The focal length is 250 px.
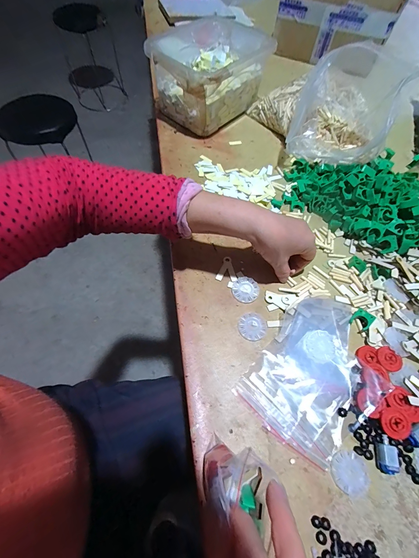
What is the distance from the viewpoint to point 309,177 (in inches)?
18.67

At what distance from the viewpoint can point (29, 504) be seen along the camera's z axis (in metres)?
0.203

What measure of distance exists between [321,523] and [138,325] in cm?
90.9

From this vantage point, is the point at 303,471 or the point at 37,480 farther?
the point at 303,471

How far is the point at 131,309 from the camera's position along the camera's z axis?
43.00 inches

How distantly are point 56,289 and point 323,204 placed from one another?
1101 mm

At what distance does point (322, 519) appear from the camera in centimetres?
25.8

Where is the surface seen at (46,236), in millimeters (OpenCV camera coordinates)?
(-167, -43, 260)

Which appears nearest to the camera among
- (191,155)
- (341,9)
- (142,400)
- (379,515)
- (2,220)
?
(2,220)

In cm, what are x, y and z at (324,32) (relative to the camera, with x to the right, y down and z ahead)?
(30.3, -65.3, 66.9)

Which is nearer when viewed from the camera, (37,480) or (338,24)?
(37,480)

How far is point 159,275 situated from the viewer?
3.862 feet

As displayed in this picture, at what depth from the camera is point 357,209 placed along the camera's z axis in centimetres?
42.4

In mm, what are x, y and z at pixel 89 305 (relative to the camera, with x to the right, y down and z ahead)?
(-517, 115, 1091)

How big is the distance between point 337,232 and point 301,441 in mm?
332

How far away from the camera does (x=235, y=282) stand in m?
0.380

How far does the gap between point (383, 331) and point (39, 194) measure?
442 millimetres

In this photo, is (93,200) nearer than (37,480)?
No

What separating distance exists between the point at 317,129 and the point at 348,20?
0.386 metres

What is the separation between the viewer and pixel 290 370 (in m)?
0.328

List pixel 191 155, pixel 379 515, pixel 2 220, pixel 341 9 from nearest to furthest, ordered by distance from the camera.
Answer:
pixel 2 220, pixel 379 515, pixel 191 155, pixel 341 9

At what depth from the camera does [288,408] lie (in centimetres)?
30.8

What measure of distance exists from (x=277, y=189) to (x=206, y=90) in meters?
0.221
